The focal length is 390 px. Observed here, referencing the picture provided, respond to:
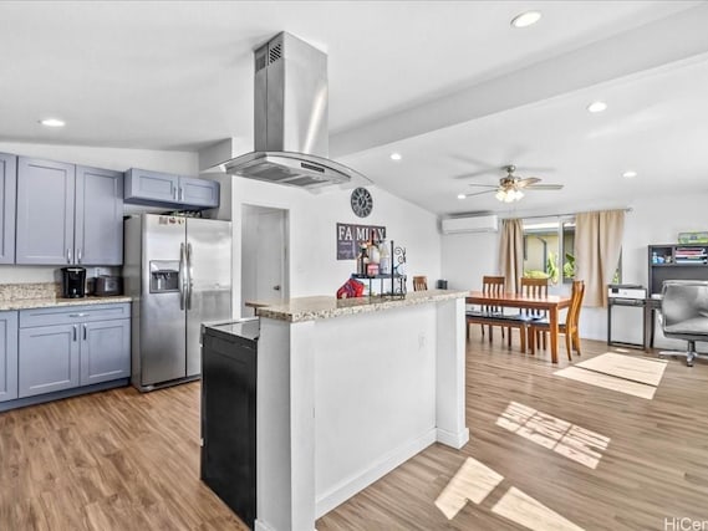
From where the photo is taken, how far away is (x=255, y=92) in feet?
8.13

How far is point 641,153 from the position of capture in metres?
4.19

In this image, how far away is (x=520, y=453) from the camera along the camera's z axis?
248 centimetres

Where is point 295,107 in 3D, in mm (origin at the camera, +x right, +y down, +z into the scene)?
(-351, -957, 2378)

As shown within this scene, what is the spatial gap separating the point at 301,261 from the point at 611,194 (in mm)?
4569

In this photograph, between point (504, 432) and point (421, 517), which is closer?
point (421, 517)

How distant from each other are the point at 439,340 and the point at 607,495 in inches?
48.5

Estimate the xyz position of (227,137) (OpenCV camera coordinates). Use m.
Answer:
(-1.34, -1.36, 4.21)

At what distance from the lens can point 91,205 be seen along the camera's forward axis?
3.87 meters

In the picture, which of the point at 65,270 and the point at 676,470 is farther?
the point at 65,270

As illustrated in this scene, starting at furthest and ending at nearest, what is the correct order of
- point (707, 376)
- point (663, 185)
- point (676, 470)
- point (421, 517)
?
point (663, 185) → point (707, 376) → point (676, 470) → point (421, 517)

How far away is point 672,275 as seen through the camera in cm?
527

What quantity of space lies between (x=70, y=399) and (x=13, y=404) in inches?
15.1

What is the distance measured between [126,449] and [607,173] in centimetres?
571

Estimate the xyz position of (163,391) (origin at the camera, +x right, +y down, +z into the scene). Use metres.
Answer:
(-1.83, 1.21, 3.83)

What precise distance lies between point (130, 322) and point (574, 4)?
4360 millimetres

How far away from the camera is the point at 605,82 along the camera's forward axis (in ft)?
7.96

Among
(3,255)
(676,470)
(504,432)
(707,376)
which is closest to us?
(676,470)

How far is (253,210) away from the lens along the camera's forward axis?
5.56 m

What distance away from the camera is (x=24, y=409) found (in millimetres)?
3399

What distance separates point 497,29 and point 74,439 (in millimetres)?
3808

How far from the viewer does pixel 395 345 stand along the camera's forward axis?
2.39 m

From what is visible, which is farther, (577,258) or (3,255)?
(577,258)
